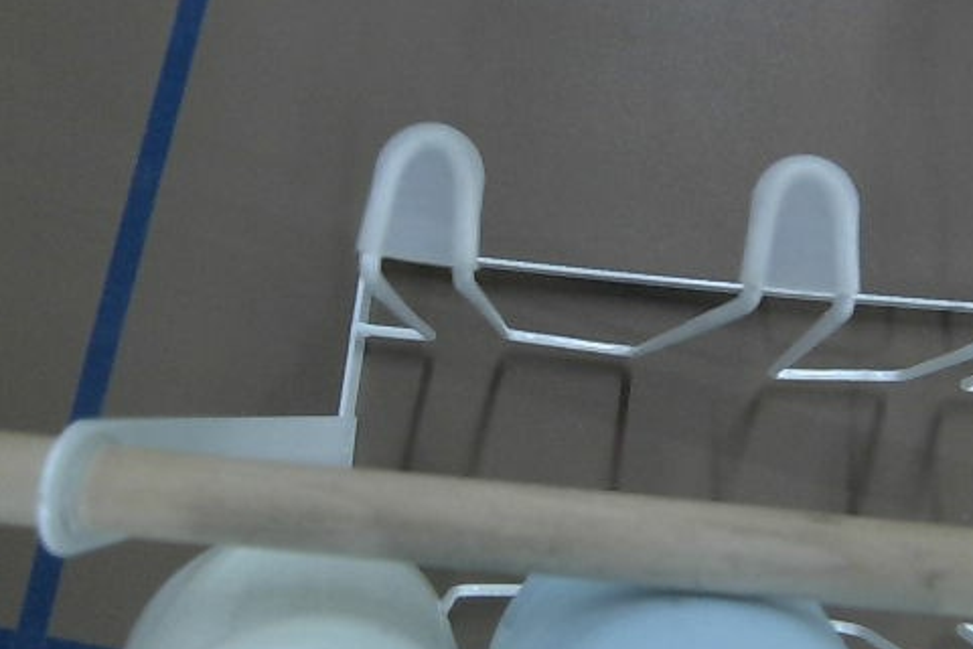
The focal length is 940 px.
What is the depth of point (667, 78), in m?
0.329
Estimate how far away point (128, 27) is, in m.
0.329
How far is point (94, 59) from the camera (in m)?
0.327
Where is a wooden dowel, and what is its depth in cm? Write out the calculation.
Pixel: (455, 524)
Opposite edges: (670, 585), (678, 499)
Size in pixels = sqrt((678 - 670)^2 + (585 - 499)^2) = 86 px
True size: about 1.3 cm
Depth = focal length * true size / size in pixels = 940 * 1.3 / 86 = 14.2 cm
